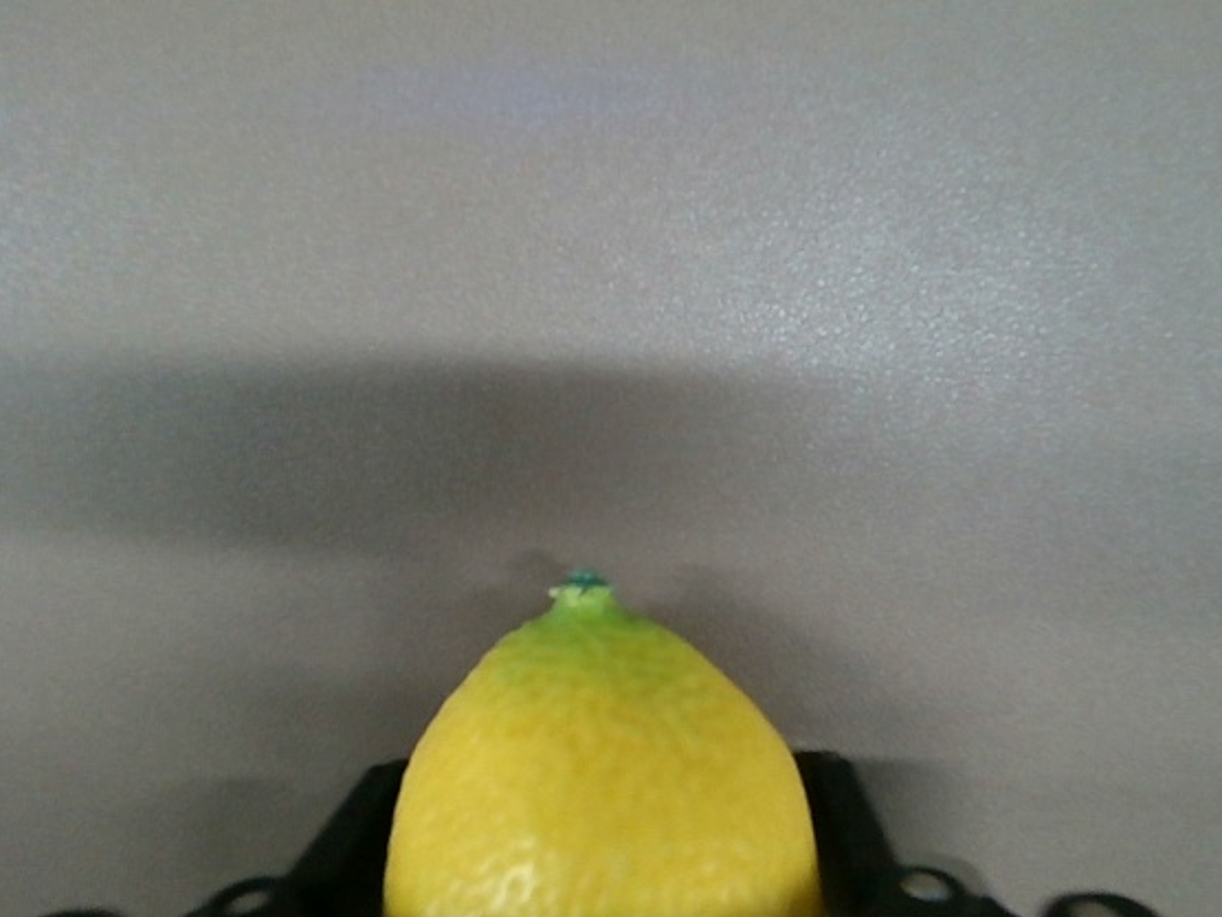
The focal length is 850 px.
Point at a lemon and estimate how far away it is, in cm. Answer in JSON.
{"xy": [603, 838], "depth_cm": 9.9}
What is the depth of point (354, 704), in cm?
14.5
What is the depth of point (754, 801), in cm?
10.9
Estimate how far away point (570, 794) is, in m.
0.102
